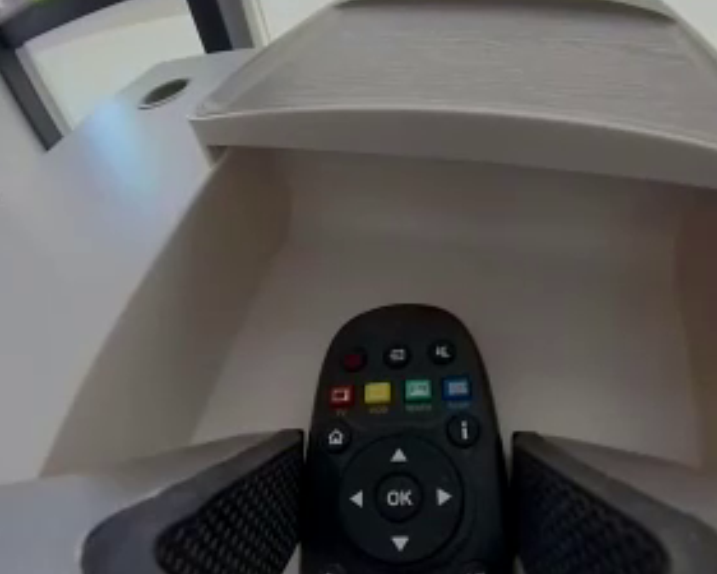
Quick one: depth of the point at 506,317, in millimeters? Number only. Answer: 169
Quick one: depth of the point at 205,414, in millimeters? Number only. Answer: 173
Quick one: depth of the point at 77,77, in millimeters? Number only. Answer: 963
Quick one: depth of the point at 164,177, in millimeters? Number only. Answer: 271
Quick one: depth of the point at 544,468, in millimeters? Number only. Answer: 88
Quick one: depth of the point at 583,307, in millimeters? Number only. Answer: 162
